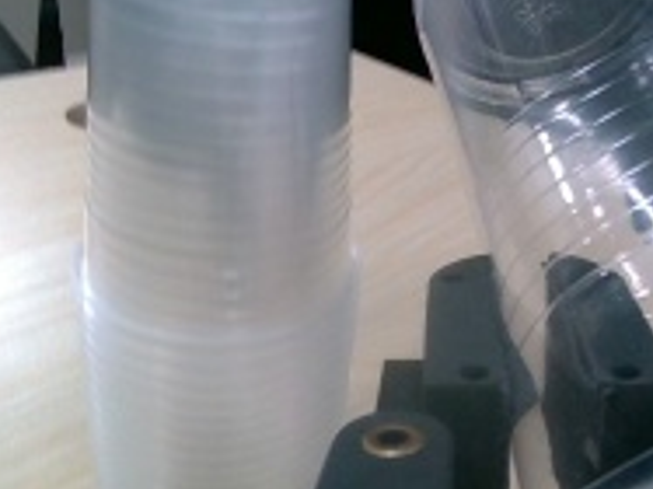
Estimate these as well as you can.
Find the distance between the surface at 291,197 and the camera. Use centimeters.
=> roughly 16.7 centimeters
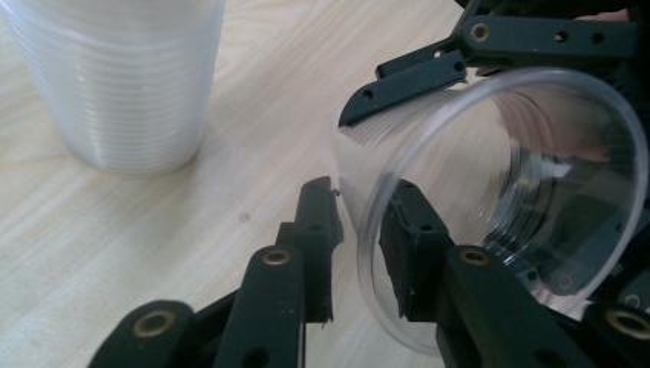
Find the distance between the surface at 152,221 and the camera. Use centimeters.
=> roughly 16.9 centimeters
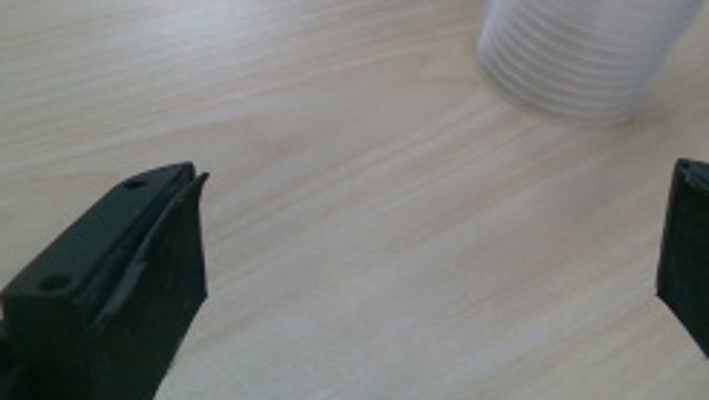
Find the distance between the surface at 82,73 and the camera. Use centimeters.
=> roughly 21.5 centimeters
